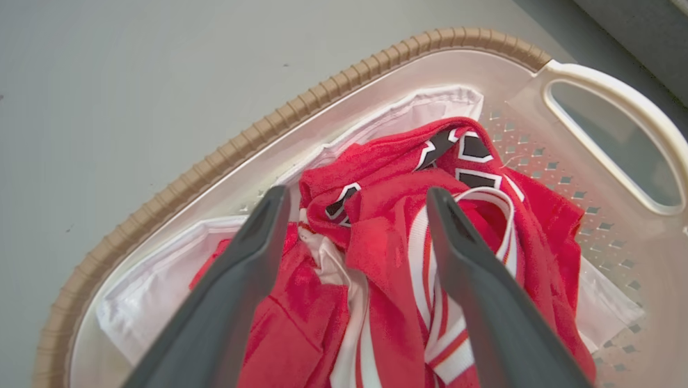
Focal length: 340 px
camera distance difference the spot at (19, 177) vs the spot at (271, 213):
19.3 centimeters.
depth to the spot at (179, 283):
16.5 centimeters.
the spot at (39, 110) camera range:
30.1 centimeters.
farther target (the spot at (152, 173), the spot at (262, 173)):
The spot at (152, 173).
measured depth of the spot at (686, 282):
17.4 centimeters.
